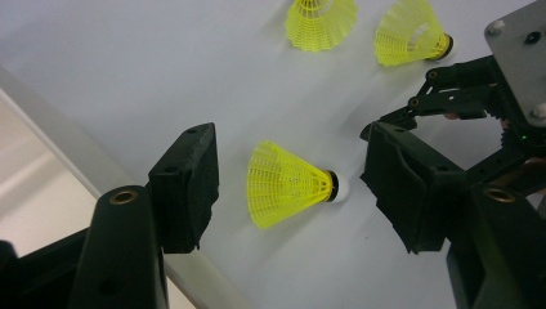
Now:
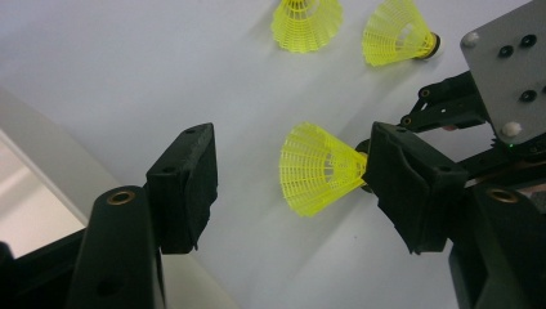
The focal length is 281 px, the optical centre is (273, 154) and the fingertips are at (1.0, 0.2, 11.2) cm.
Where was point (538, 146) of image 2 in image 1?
out of view
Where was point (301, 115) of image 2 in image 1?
[310, 115]
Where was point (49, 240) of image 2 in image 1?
[56, 237]
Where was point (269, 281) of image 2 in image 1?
[277, 279]
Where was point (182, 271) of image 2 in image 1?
[193, 267]
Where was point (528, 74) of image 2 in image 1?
out of view
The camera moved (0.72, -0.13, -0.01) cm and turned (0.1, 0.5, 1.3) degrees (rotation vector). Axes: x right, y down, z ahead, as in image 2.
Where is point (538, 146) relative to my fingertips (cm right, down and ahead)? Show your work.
Same point in image 1: out of view, so can't triangulate
Estimated depth ≈ 14.1 cm
Right of the camera ≈ 13.5 cm
Down from the camera ≈ -0.4 cm
From the fingertips = (right, down, depth) - fingertips = (13.5, -0.4, 14.1) - (1.0, 0.2, 11.2) = (12.5, -0.6, 2.9) cm
Between the fingers? no
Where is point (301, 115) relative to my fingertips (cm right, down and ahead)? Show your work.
Same point in image 1: (310, 115)
Lens distortion: small
Corrected for the turn = (310, 115) rotated by (-0.1, -0.5, -1.3) degrees = (307, 115)
Disparity in x = 307 - 301 = 6 px, too small to triangulate
Estimated depth ≈ 26.6 cm
Right of the camera = (x - centre x) * depth / focal length = (301 - 273) * 26.6 / 281 = 2.7 cm
Down from the camera = (y - centre y) * depth / focal length = (115 - 154) * 26.6 / 281 = -3.7 cm
From the fingertips = (right, down, depth) - fingertips = (2.7, -3.7, 26.6) - (1.0, 0.2, 11.2) = (1.7, -3.9, 15.4) cm
Between the fingers? no
